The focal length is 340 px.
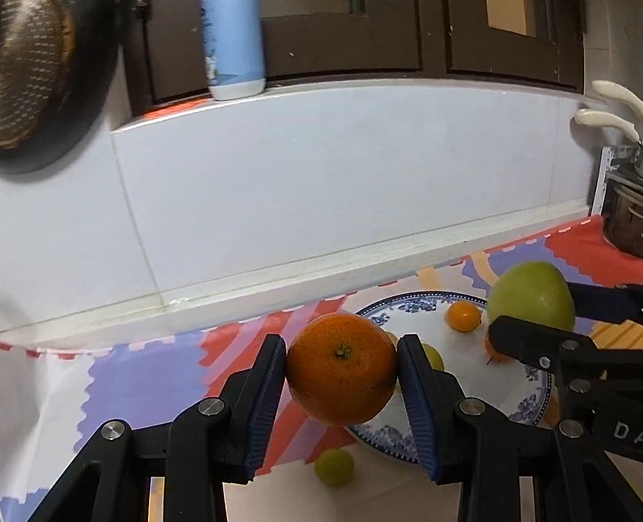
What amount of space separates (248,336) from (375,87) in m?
0.30

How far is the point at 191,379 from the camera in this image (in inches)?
12.65

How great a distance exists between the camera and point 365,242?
1.332 feet

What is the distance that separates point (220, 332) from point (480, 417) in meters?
0.35

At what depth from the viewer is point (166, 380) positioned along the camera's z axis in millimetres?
319

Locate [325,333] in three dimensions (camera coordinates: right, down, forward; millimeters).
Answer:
(1, 24, 109)

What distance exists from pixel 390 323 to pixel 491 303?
0.697 ft

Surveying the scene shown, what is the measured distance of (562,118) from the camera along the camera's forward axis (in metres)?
0.40

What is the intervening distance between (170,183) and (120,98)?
0.381 feet

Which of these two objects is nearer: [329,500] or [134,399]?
[329,500]

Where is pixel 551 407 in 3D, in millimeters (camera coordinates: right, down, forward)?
(205, 133, 234)

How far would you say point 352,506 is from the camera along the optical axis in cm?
19.9

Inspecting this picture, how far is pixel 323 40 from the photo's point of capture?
341mm

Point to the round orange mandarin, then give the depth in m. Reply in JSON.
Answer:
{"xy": [342, 368], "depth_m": 0.101}

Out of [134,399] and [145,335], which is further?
[145,335]

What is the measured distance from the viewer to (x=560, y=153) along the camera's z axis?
1.409 feet

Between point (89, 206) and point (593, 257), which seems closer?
point (89, 206)

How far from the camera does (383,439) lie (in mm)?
235
